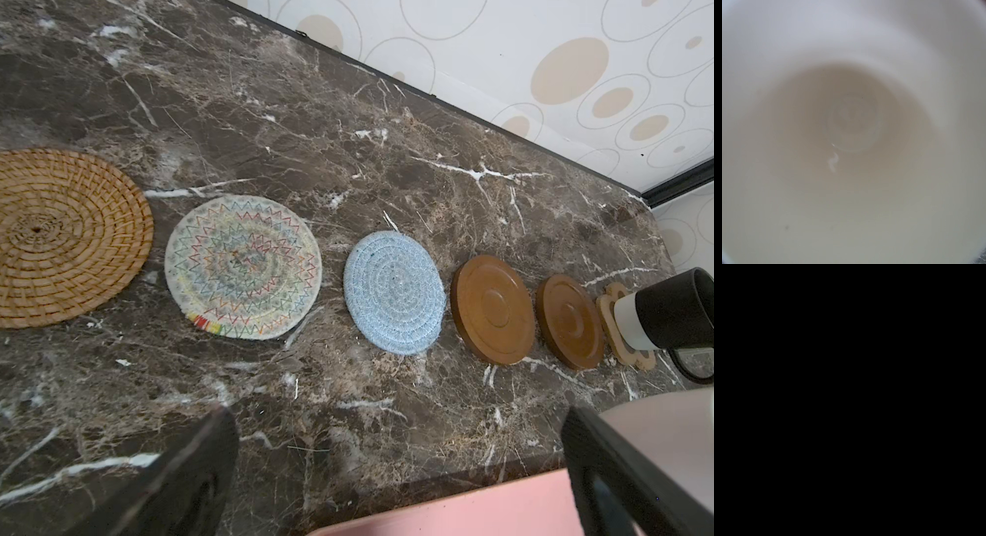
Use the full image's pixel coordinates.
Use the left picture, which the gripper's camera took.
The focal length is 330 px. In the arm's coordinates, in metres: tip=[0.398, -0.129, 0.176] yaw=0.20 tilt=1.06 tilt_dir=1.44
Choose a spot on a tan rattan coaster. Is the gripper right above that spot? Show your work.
Tan rattan coaster: at (34, 237)
Spot straight below the gripper: (272, 436)
Error right in the image ~ -0.153 m
Error up in the image ~ 0.095 m
Image right, in the arm's axes = (cos(yaw), sin(yaw)) = (cos(0.20), sin(0.20)) = (0.980, 0.199)
Image up, in the arm's axes = (-sin(yaw), cos(yaw)) = (-0.199, 0.980)
Move = error right * image right + error up * image up = -0.153 * (0.980, 0.199) + 0.095 * (-0.199, 0.980) = (-0.169, 0.063) m
New position = tip + move = (0.398, -0.129) + (-0.169, 0.063) = (0.229, -0.066) m
Distance to move = sqrt((-0.169)**2 + 0.063**2) = 0.180 m
Lined up (within 0.02 m)? 0.180 >= 0.02, so no
